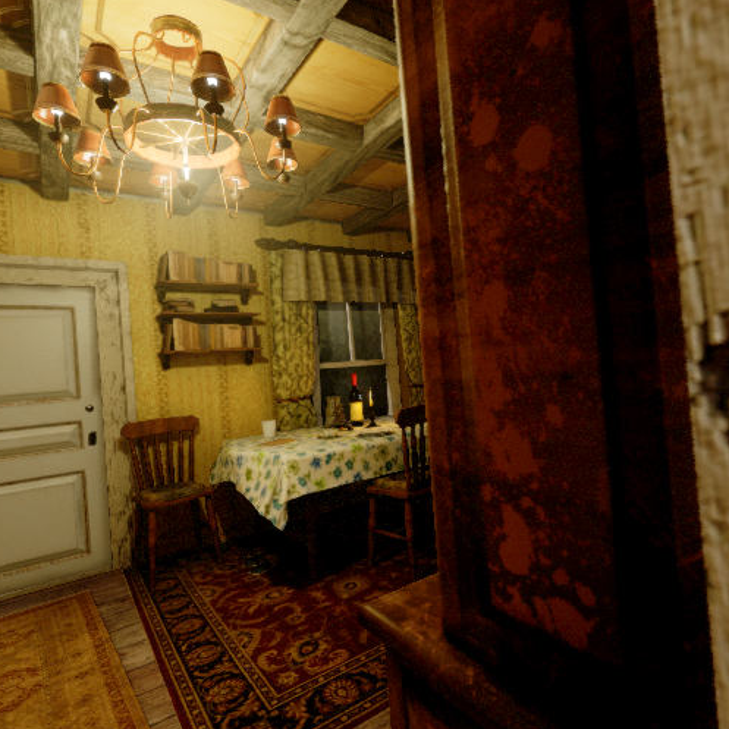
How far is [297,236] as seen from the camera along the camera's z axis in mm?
4633

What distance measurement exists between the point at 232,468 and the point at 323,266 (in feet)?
6.96

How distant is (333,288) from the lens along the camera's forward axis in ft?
15.0

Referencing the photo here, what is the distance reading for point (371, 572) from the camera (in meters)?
3.17

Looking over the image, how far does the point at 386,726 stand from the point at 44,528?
2.93 meters

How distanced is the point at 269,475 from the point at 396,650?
2.37 meters

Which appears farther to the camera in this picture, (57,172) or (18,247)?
(18,247)

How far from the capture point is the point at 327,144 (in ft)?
9.77

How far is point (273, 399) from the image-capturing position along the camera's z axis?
4423 mm

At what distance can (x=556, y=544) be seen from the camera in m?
0.53

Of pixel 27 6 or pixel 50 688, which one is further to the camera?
pixel 50 688

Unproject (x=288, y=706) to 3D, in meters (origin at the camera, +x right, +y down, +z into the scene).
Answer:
(-0.31, 1.41, 1.98)

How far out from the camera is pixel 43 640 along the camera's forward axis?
2.72 m

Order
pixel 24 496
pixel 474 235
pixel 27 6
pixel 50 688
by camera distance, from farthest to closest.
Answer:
pixel 24 496 > pixel 50 688 > pixel 27 6 > pixel 474 235

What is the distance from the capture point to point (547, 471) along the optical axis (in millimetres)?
533

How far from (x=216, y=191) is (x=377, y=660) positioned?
139 inches

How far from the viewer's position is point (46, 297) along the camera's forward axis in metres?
3.59

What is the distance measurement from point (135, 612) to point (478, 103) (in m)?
3.39

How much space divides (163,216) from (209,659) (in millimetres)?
3263

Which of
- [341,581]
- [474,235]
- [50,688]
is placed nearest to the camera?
[474,235]

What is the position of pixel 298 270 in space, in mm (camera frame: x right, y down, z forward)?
(-594, -870, 4368)

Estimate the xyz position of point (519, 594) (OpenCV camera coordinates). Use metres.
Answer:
(0.20, 0.29, 0.58)

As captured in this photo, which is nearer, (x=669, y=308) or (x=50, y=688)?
(x=669, y=308)
